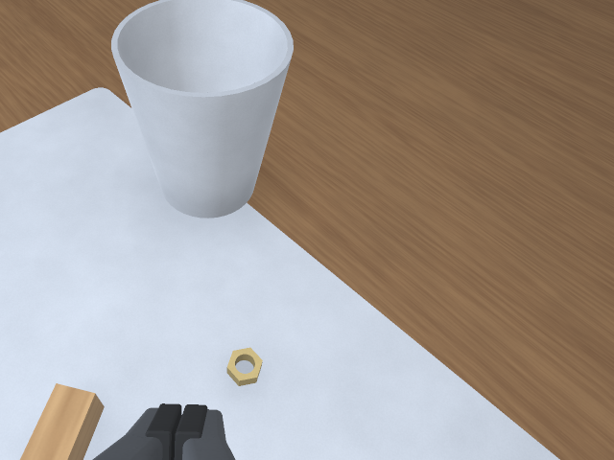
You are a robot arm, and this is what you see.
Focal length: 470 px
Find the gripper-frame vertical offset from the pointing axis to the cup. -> Moving 11.2 centimetres up aligns it.
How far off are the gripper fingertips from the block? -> roughly 9.2 centimetres
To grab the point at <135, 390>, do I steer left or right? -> Left!
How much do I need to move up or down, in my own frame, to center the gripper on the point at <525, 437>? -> Nudge it 4.0 centimetres down.
